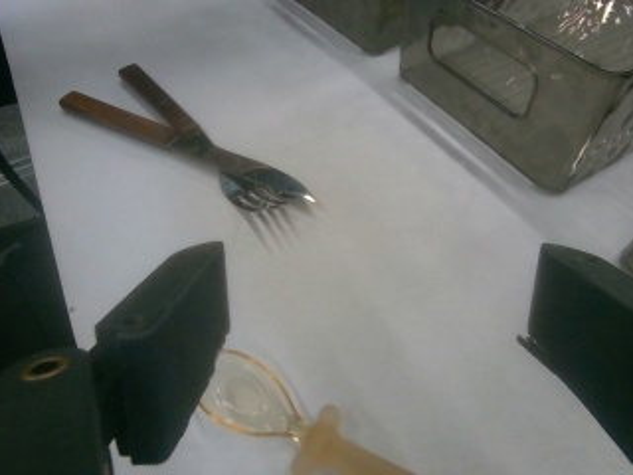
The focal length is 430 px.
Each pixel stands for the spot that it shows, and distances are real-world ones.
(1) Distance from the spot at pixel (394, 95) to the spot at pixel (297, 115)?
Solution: Roughly 7.1 centimetres
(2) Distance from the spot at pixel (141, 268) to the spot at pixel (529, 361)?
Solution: Roughly 19.1 centimetres
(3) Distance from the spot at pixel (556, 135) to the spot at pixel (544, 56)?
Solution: Roughly 4.0 centimetres
